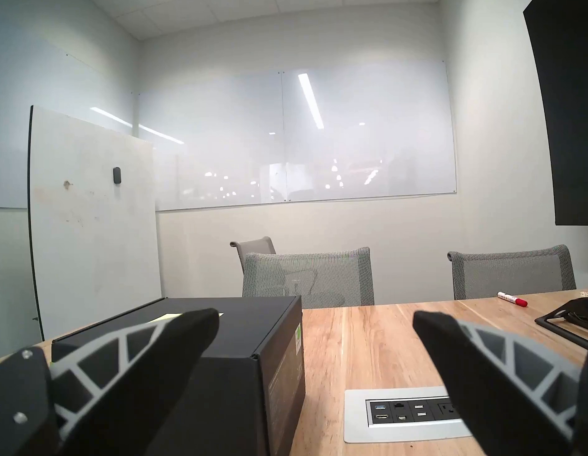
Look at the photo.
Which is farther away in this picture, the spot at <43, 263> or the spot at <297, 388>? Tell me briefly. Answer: It's the spot at <43, 263>.
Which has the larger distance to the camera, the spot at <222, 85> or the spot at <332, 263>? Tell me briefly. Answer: I'd go with the spot at <222, 85>.
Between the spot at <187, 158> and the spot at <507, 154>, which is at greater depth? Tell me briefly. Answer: The spot at <187, 158> is further.
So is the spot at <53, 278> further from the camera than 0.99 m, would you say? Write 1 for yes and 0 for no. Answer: 1
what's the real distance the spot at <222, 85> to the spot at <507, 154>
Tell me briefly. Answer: It comes to 2.44 m.
